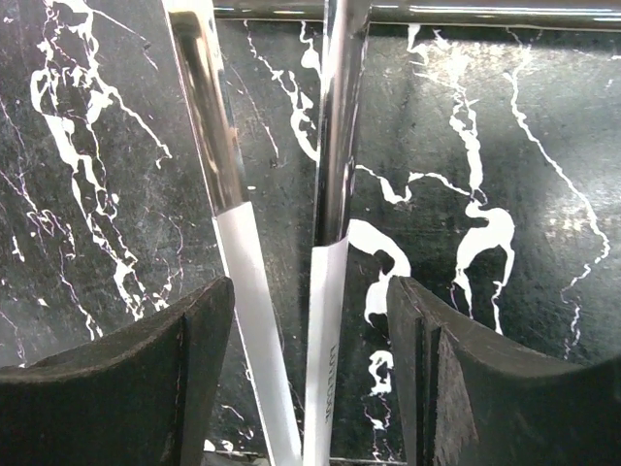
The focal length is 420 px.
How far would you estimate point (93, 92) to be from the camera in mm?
204

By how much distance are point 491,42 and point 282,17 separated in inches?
2.97

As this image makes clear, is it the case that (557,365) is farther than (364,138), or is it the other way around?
(364,138)

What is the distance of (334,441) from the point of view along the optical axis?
19.7 cm

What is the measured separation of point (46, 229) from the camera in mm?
243

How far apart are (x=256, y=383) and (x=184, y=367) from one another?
3.93 inches

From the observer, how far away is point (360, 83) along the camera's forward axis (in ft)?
0.486

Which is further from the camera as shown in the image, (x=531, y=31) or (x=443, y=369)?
(x=531, y=31)

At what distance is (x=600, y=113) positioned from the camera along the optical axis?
12.5cm

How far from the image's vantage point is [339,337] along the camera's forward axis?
0.173m

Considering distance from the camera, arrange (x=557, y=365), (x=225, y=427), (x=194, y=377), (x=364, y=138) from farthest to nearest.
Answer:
(x=225, y=427), (x=364, y=138), (x=194, y=377), (x=557, y=365)

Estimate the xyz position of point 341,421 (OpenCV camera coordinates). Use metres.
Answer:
(0.014, 0.087, 0.192)

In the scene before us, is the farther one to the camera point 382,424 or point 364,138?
point 382,424

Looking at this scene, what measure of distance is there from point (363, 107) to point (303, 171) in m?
0.035

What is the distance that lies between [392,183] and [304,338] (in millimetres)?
81

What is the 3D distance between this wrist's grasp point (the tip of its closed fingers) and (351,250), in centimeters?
2.9

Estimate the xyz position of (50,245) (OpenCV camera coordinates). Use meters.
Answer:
(-0.146, 0.007, 0.244)

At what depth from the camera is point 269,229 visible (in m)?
0.183

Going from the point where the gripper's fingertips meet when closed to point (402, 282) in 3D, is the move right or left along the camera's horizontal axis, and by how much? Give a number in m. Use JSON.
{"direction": "right", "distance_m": 0.029}

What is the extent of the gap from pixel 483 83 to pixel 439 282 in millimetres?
72

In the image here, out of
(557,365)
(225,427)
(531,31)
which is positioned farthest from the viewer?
(225,427)

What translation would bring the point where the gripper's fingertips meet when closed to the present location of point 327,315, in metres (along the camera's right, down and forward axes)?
(0.007, 0.013, 0.013)

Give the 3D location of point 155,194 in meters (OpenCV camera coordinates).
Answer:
(-0.073, -0.018, 0.204)

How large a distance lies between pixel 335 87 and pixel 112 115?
0.119m

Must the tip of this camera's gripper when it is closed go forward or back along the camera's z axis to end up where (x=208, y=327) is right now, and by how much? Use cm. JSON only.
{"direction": "back", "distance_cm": 3.1}

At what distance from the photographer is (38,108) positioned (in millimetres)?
222

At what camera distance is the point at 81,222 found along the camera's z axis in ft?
0.753
